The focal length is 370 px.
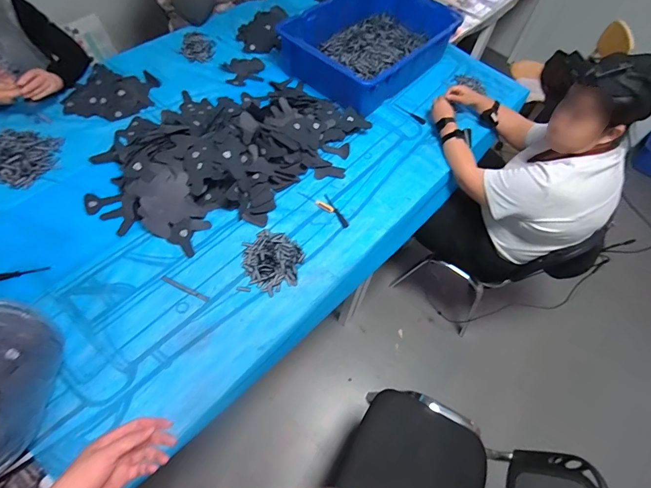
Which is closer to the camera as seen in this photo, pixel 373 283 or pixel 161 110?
pixel 161 110

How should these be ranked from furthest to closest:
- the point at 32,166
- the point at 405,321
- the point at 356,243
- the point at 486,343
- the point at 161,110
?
the point at 405,321
the point at 486,343
the point at 161,110
the point at 32,166
the point at 356,243

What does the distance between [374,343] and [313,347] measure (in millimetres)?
271

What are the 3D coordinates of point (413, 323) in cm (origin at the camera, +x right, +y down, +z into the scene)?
(39.9, 36.3, 162.8)

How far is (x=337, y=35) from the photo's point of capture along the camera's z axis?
4.966 feet

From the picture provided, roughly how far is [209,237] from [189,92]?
621 millimetres

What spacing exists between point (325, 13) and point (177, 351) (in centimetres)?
133.0

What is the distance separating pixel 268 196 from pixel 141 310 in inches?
17.58

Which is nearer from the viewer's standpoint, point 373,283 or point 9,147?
point 9,147

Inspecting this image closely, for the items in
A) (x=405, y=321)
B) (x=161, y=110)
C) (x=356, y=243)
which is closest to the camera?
(x=356, y=243)

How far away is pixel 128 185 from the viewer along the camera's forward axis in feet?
3.381

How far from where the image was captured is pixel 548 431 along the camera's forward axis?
5.980 ft

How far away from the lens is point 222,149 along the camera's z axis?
1.032 meters

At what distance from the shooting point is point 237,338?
87.0 centimetres

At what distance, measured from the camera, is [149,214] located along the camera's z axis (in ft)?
3.245

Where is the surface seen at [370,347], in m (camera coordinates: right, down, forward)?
(0.202, 0.463, 1.605)

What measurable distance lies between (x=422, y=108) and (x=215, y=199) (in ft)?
2.721

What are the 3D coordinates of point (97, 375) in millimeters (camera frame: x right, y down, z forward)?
(-508, 296, 836)

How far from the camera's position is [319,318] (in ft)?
3.201

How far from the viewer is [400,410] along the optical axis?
3.542 ft

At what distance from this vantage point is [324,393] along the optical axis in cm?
147.1

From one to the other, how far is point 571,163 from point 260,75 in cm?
109.4

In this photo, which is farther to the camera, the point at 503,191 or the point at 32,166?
the point at 32,166
